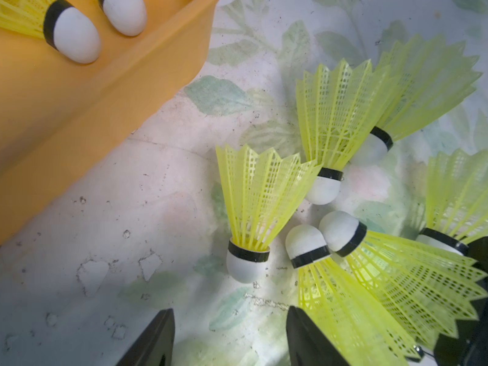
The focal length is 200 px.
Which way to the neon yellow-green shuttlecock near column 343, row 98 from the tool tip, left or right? Right
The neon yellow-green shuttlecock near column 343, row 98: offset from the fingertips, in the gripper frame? Right 0.075 m / up 0.080 m / forward 0.086 m
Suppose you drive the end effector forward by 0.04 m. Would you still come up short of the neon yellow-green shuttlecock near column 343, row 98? Yes
